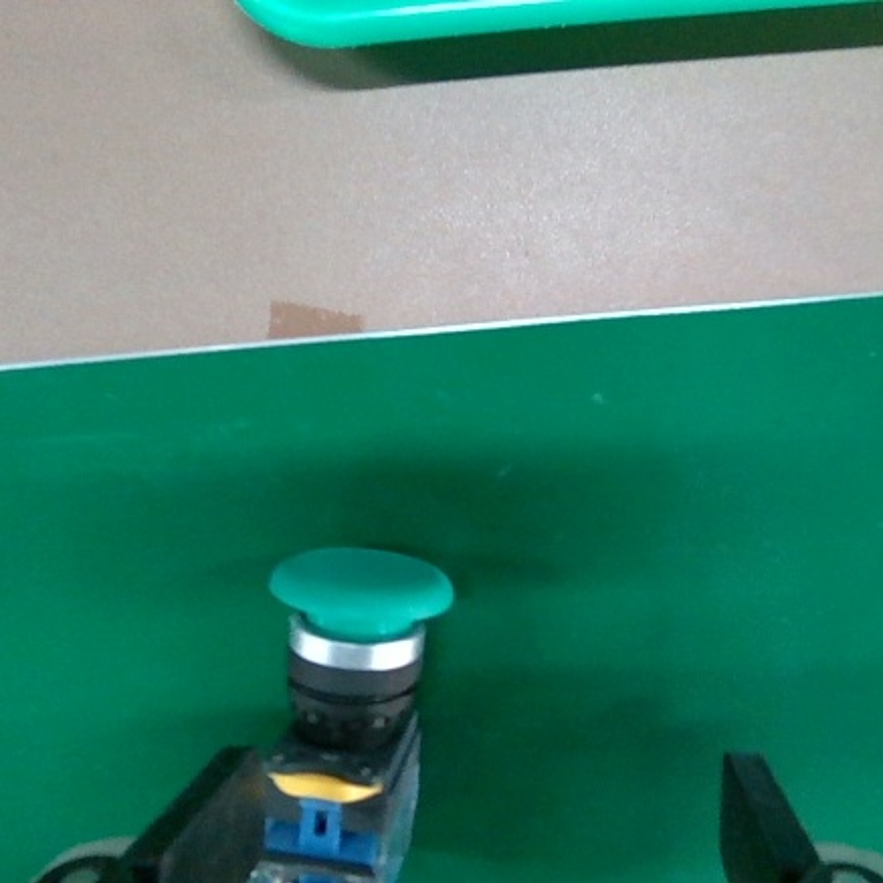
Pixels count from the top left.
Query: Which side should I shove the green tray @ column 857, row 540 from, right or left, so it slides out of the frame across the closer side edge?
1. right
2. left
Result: 2
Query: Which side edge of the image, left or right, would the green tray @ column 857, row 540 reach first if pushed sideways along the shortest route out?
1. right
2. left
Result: 1
